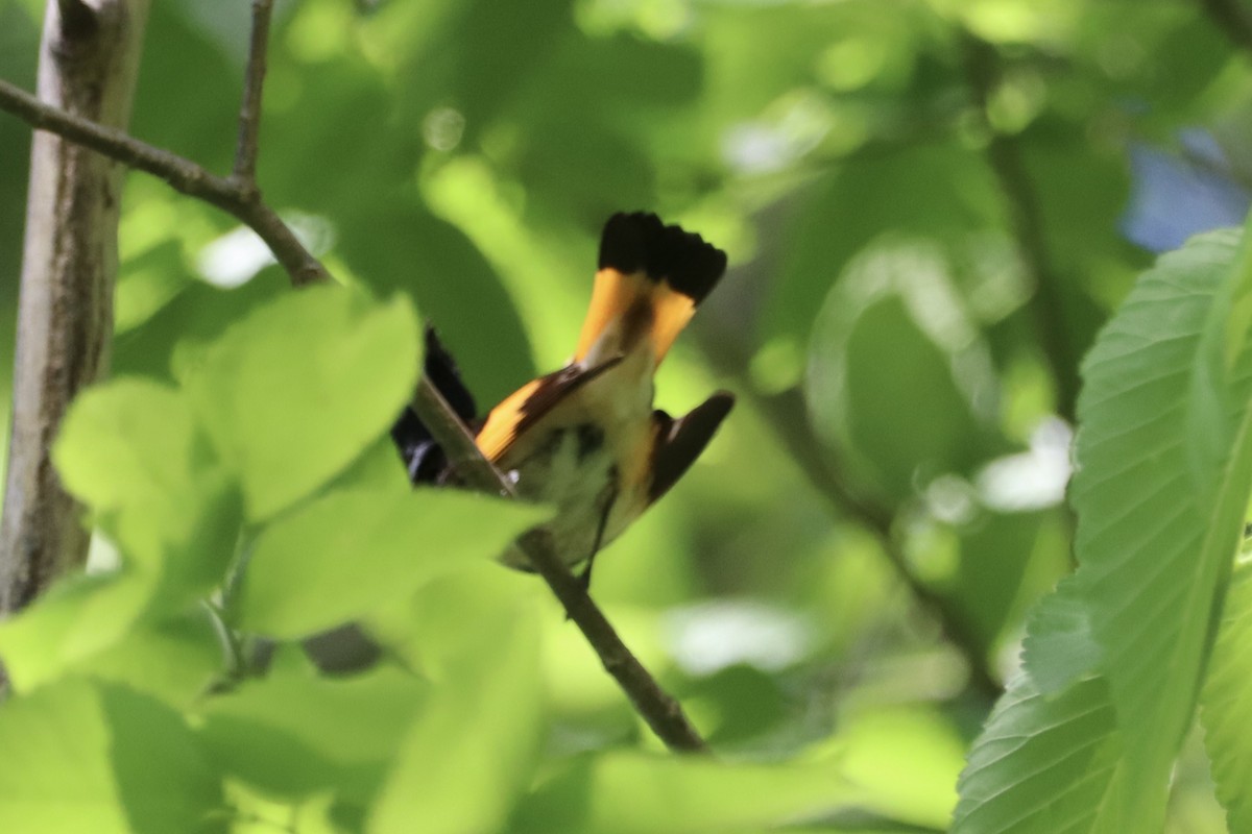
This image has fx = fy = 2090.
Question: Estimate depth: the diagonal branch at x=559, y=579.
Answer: 0.481 m

